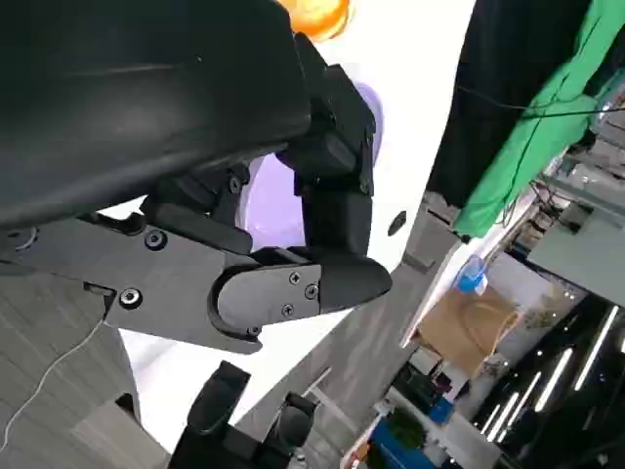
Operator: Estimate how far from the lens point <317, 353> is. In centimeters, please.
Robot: 261.7 centimeters.
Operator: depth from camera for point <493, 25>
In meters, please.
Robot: 0.645 meters.
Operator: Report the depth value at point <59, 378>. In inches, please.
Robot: 48.0 inches.
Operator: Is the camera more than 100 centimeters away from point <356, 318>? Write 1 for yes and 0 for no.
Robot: 1
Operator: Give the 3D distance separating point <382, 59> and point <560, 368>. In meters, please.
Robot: 4.853 meters.
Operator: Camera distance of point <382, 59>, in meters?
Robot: 0.387 meters.
